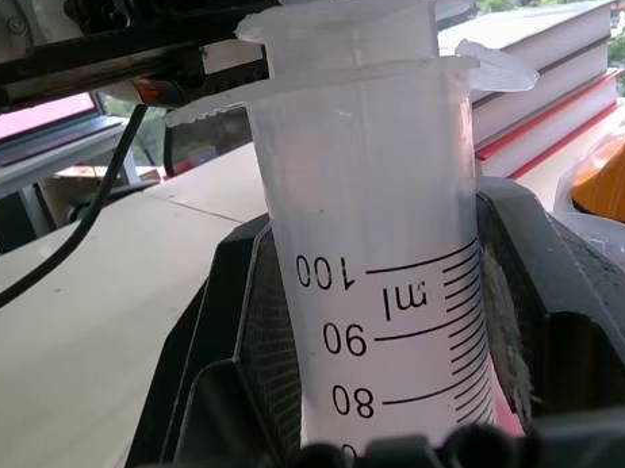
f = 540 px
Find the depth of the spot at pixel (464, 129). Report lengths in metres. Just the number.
0.080
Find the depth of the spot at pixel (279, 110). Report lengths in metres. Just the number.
0.075
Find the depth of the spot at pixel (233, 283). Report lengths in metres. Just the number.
0.078
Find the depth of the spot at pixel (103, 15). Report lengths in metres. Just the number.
0.125
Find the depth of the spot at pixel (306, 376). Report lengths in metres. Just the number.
0.088
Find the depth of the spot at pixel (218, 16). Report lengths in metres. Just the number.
0.115
